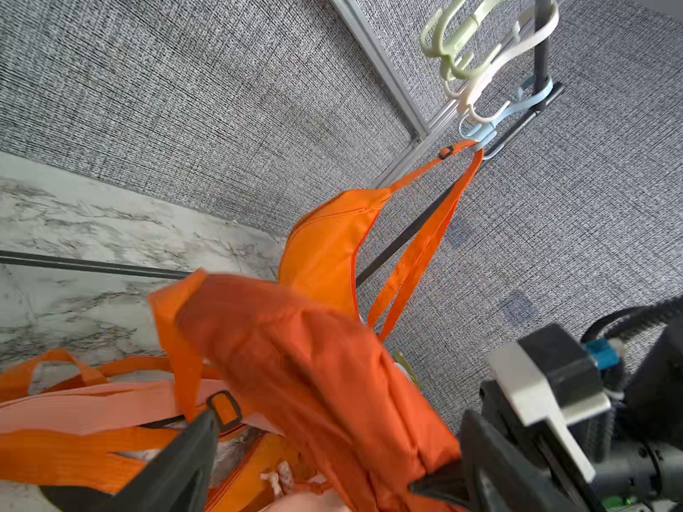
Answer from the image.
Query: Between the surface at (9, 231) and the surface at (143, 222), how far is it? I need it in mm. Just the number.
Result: 160
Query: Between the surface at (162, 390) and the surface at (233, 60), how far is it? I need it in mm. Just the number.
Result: 476
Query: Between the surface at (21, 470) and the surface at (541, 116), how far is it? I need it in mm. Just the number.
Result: 1010
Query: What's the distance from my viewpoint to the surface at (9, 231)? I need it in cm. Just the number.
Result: 32
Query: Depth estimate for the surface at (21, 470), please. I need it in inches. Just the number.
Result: 8
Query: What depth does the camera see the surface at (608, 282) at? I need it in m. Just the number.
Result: 0.61
